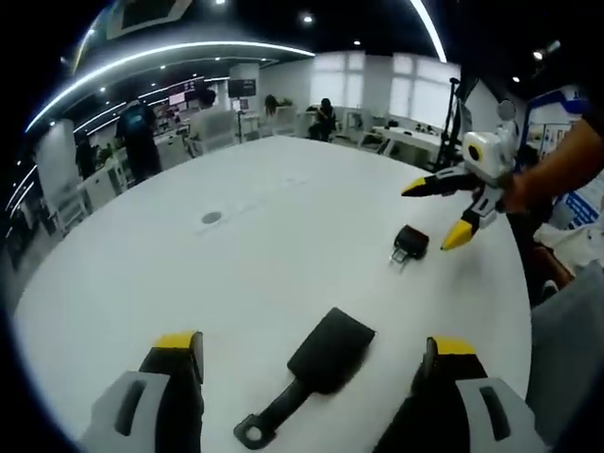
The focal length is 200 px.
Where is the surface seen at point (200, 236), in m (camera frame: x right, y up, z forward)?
(-0.190, 0.012, 0.312)

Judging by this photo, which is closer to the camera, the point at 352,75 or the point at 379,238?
the point at 379,238

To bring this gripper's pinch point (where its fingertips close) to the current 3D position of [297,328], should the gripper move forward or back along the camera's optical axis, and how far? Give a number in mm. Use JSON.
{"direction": "forward", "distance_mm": 80}

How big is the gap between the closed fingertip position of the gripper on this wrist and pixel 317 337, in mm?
51

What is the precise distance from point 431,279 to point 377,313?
111 mm

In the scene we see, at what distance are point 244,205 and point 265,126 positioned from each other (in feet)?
14.25

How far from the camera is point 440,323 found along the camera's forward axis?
194mm

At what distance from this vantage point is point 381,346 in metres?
0.18

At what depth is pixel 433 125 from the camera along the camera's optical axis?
118.94 inches

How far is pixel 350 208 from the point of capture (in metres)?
0.40

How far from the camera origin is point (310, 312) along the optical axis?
0.698 feet

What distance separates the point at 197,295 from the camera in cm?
21.8

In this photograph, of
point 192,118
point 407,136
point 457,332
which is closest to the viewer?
point 457,332

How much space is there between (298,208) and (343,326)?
268mm

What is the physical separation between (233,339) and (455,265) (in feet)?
1.12

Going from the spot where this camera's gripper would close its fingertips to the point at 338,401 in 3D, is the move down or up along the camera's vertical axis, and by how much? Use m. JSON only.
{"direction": "down", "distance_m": 0.082}

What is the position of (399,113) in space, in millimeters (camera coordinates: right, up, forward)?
(1941, 2802, 3349)

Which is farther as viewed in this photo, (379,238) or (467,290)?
(379,238)

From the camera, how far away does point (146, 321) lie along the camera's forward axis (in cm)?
17.5

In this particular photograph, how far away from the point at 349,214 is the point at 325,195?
89 mm

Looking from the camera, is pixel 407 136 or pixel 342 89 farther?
pixel 342 89

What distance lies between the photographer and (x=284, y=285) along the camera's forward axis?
0.24 meters

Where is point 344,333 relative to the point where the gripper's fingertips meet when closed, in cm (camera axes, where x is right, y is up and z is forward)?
(2.8, -2.2, 4.9)

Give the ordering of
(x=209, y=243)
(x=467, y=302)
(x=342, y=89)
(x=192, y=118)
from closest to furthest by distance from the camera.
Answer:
1. (x=467, y=302)
2. (x=209, y=243)
3. (x=192, y=118)
4. (x=342, y=89)

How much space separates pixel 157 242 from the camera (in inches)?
11.51

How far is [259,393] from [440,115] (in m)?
4.69

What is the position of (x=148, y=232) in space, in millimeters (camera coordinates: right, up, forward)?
(-331, 22, 314)
